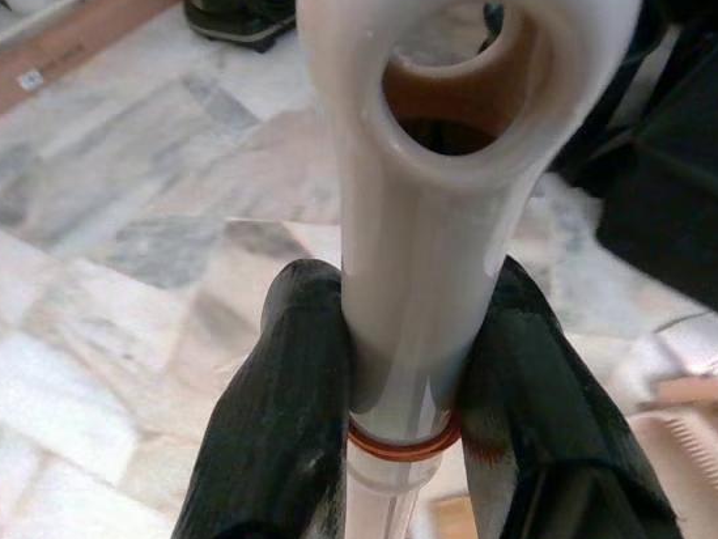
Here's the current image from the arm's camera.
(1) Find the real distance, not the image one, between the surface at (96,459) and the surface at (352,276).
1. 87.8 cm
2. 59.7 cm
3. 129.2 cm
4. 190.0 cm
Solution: 1
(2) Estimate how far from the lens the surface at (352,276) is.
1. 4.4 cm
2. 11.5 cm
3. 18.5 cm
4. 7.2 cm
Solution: 4
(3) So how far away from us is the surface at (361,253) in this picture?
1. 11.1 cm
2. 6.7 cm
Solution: 2
